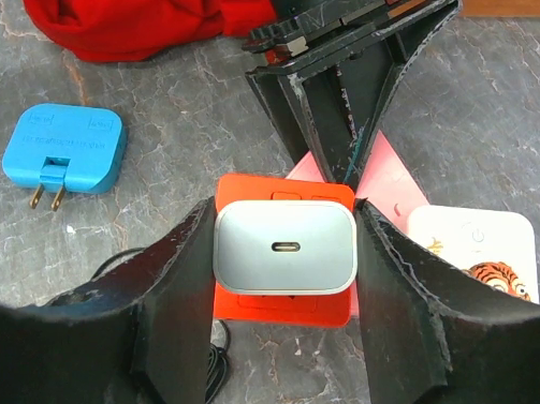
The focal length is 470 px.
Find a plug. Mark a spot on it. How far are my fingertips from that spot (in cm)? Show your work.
Where the fingertips would meet: at (288, 210), depth ≈ 15.0 cm
Plug: at (69, 139), depth ≈ 28.8 cm
Forward = object depth - fingertip depth = 28.8 - 15.0 = 13.8 cm
Right of the fingertips ≈ -13.8 cm
Down from the fingertips ≈ -2.8 cm
Distance = √(forward² + right² + down²) = √(13.8² + (-13.8)² + (-2.8)²) = 19.7 cm
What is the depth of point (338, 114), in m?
0.239
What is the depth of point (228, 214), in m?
0.133
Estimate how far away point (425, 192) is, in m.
0.314
